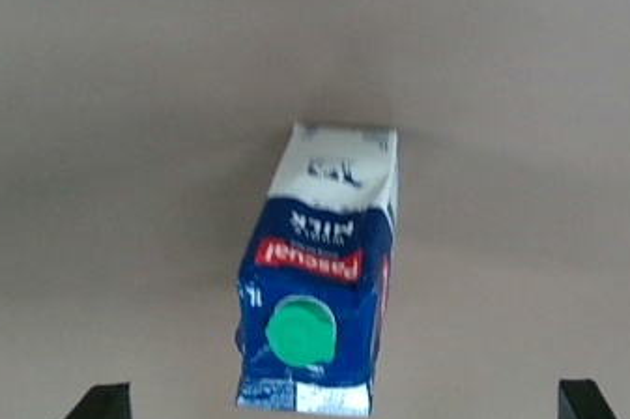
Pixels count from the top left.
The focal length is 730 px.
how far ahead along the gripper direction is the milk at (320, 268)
201 mm
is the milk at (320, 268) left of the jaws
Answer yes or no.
Yes
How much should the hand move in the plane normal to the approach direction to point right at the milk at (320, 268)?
Left 24 mm, then down 34 mm
